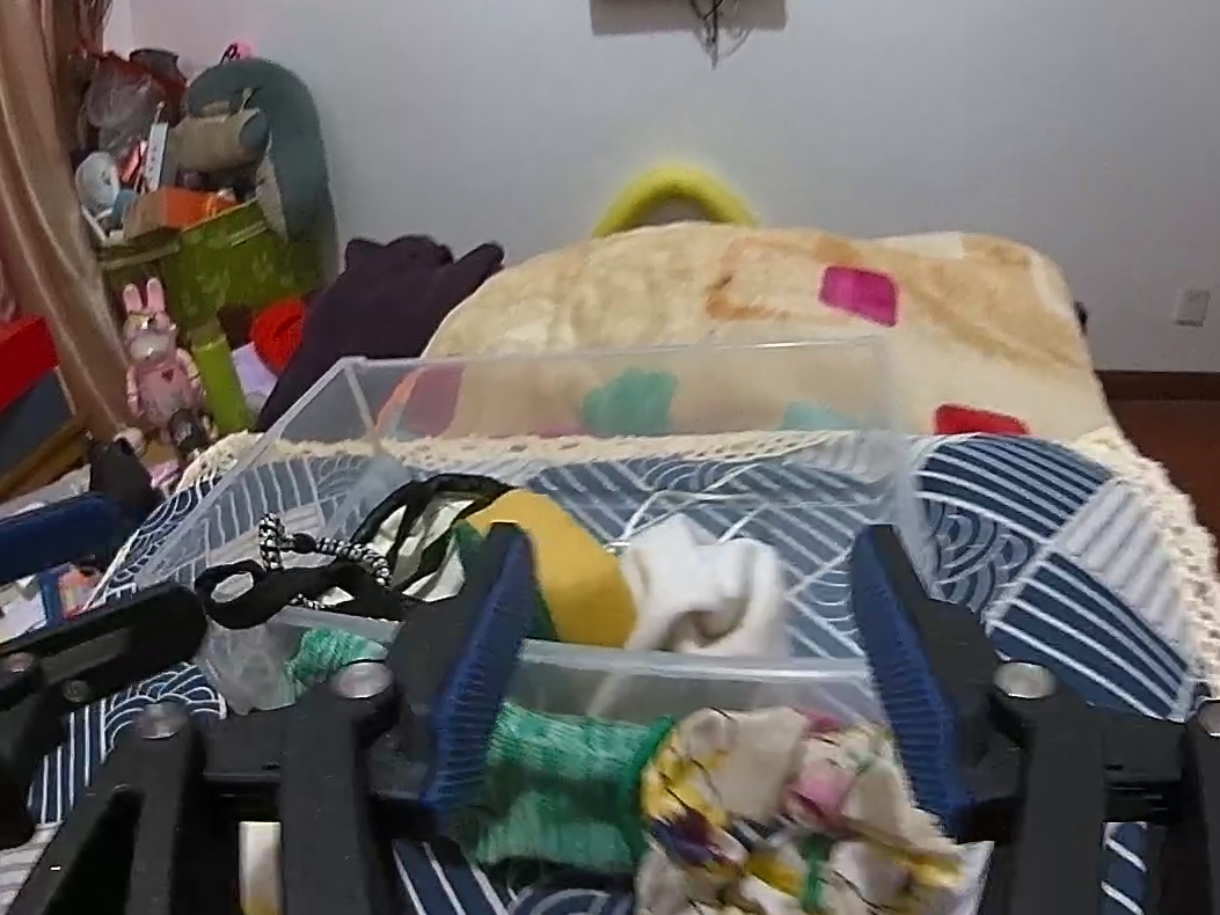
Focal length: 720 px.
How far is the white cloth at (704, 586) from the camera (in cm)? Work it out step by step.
Actual size ≈ 4.4 cm
Opposite edges: (628, 586), (784, 586)
Apparent size = 784 - 628 = 156 px
Distance from the camera = focal length * actual size / apparent size = 720 * 4.4 / 156 = 20.3 cm
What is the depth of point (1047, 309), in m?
0.73
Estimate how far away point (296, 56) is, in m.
1.51
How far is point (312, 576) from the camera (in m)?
0.19
